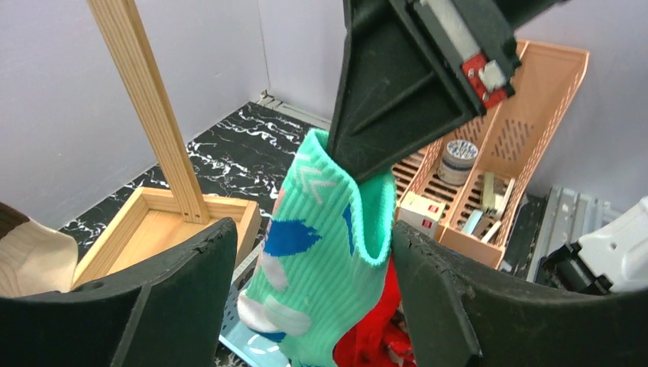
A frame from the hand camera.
**From the camera's view, to sweep the brown-and-beige banded sock at pixel [39, 251] away from the gripper, do you sweep to the left?**
Yes.

**If a tracker's offset is estimated x minus true x (rightward positive), and it put the estimate on the brown-and-beige banded sock at pixel [39, 251] when the truth was the teal-green sock at pixel [347, 254], is the offset positive or negative?**
Negative.

**In a depth map coloured red for near and blue for far, would the teal-green sock at pixel [347, 254] be bluer than the brown-and-beige banded sock at pixel [39, 251]?**
No.

